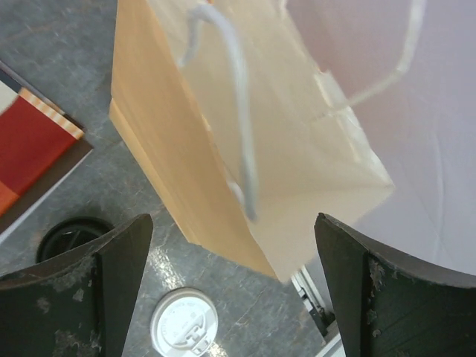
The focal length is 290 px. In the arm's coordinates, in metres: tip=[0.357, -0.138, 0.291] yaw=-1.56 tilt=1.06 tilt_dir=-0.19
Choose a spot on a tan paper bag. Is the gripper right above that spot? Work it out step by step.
Tan paper bag: at (174, 115)
Going straight down, the gripper lands at: (165, 224)
Gap right in the image ≈ -0.024 m, ignoring height (the point only appears right of the landing spot because of the viewpoint)
Gap up in the image ≈ 0.070 m
Image right, in the arm's axes = (cos(yaw), sin(yaw)) = (cos(-1.56), sin(-1.56)) = (0.011, -1.000)
Image up, in the arm's axes = (-sin(yaw), cos(yaw)) = (1.000, 0.011)
Move = gap right × image right + gap up × image up = -0.024 × (0.011, -1.000) + 0.070 × (1.000, 0.011) = (0.070, 0.025) m
New position = tip + move = (0.357, -0.138) + (0.070, 0.025) = (0.427, -0.113) m
Length of the move = √(0.070² + 0.025²) = 0.074 m
Lined up (within 0.02 m)? 0.074 ≥ 0.02, so no
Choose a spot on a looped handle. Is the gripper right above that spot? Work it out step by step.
Looped handle: at (245, 196)
Going straight down, the gripper lands at: (165, 224)
Gap right in the image ≈ 0.012 m
Gap up in the image ≈ 0.014 m
Image right, in the arm's axes = (cos(yaw), sin(yaw)) = (cos(-1.56), sin(-1.56)) = (0.011, -1.000)
Image up, in the arm's axes = (-sin(yaw), cos(yaw)) = (1.000, 0.011)
Move = gap right × image right + gap up × image up = 0.012 × (0.011, -1.000) + 0.014 × (1.000, 0.011) = (0.014, -0.012) m
New position = tip + move = (0.357, -0.138) + (0.014, -0.012) = (0.371, -0.150) m
Length of the move = √(0.014² + (-0.012)²) = 0.018 m
Lined up (within 0.02 m)? 0.018 < 0.02, so yes
